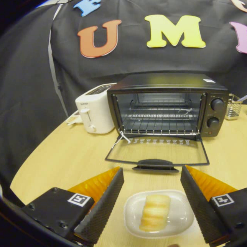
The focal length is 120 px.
Measure the pale bread roll at (x=155, y=212) to the white pop-up toaster at (x=95, y=113), straight line. Give it in centimetres. Return JSON. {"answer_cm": 35.9}
Measure the spot at pixel (x=103, y=38) to the spot at pixel (x=75, y=45), straight line. Give it in centimetres. Return JSON. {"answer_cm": 21.5}
Measure the spot at pixel (x=206, y=179) to the spot at pixel (x=222, y=55), straight line. Give it in centimetres. Return JSON. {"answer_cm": 78.0}
Measure the spot at pixel (x=135, y=163) to the spot at pixel (x=75, y=60), straight line. Give it in centimetres. Return JSON. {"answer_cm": 80.8}
Is the spot at pixel (x=206, y=179) nearer to the camera than the white pop-up toaster at (x=95, y=113), or the other way round? Return JSON. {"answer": "spot at pixel (x=206, y=179)"}
The pale bread roll at (x=155, y=212) or the spot at pixel (x=75, y=45): which one is farther away from the camera? Return JSON. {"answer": "spot at pixel (x=75, y=45)"}
When you look at this picture and think about how far things are from the camera, which would you say is nearer, the spot at pixel (x=103, y=38) or the spot at pixel (x=75, y=60)? Return JSON. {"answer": "spot at pixel (x=103, y=38)"}
What's the depth to the spot at pixel (x=222, y=55), in centimetres? Return JSON. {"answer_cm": 42.8}
